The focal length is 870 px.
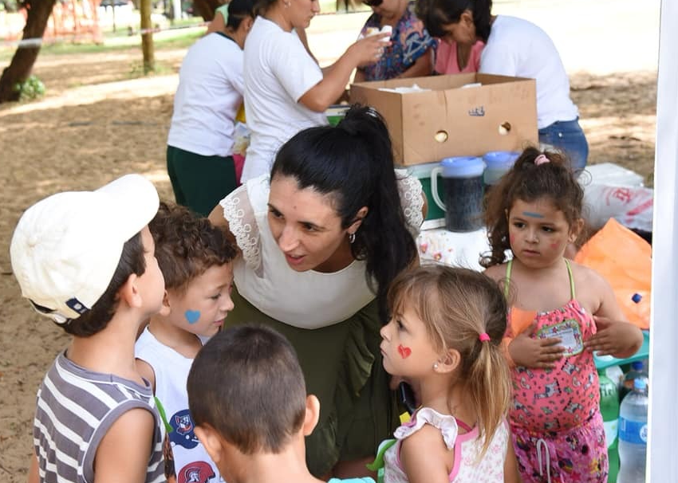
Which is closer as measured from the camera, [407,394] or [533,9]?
[407,394]

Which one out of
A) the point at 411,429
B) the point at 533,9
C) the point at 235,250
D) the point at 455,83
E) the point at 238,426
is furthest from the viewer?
the point at 533,9

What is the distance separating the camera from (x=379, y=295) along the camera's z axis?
2.32m

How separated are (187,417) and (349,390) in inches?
23.4

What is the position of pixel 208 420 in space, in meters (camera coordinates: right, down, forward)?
(-0.22, 0.30, 1.47)

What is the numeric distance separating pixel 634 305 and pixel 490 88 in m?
0.99

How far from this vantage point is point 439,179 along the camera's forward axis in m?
3.34

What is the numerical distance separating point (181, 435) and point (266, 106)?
1809 mm

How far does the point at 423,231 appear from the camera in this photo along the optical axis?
132 inches

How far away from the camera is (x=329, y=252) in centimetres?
234

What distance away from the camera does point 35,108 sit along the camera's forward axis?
11981mm

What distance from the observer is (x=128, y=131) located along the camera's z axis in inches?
397

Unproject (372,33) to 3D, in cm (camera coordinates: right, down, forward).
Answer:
(14, -87, 365)

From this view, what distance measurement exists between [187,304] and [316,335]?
0.47 metres

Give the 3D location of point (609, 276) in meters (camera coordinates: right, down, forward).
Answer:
(1.06, 0.14, 3.44)

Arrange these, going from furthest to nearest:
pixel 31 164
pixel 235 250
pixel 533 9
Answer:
1. pixel 533 9
2. pixel 31 164
3. pixel 235 250

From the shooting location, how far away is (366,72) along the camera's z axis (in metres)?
4.71

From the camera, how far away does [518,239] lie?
8.15 ft

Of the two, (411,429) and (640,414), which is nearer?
(411,429)

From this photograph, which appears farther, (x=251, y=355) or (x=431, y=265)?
(x=431, y=265)

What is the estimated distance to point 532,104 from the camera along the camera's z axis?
3.40m

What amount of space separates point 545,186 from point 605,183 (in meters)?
2.19

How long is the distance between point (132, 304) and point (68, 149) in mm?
8143
